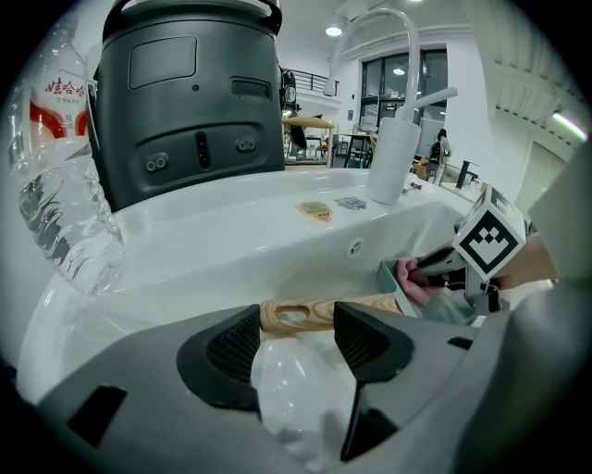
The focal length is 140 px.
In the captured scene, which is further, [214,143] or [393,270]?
[214,143]

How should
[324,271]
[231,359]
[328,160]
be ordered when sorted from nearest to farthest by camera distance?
[231,359], [324,271], [328,160]

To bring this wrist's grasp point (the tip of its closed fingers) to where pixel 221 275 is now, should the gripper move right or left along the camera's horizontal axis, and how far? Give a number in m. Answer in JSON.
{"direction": "left", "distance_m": 0.065}

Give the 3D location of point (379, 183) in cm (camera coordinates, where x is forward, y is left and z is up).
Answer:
(16.9, -11.4, 7.2)

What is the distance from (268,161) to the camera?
1.317 ft

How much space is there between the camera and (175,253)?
0.094m

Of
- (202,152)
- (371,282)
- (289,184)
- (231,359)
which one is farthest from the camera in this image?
(202,152)

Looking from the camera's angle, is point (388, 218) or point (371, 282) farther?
point (371, 282)

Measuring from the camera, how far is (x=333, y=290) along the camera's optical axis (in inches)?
6.82

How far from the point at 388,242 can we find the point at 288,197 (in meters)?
0.160

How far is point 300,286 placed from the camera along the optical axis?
13.9cm

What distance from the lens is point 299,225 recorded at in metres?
0.129

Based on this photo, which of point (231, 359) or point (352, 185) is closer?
point (231, 359)

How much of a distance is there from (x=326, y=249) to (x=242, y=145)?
371 millimetres

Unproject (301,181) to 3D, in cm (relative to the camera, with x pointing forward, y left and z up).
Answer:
(17.4, -0.5, 7.0)

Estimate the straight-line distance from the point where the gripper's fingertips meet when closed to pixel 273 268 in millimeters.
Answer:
39

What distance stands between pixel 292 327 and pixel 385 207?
0.588 feet

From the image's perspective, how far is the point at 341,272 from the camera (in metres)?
0.162

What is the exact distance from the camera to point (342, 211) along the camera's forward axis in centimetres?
15.2

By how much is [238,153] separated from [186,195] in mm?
275

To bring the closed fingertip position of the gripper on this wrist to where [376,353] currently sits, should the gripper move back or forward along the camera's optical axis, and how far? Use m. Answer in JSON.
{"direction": "back", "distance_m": 0.060}

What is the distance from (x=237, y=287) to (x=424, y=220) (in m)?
0.348

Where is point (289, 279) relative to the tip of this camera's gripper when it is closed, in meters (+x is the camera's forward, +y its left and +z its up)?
(0.018, 0.015, 0.012)

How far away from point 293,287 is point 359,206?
0.124 meters

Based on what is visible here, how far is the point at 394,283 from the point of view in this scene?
174 mm

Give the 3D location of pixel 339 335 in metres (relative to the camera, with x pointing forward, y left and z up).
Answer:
(0.084, -0.030, -0.071)

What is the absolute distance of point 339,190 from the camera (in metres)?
0.197
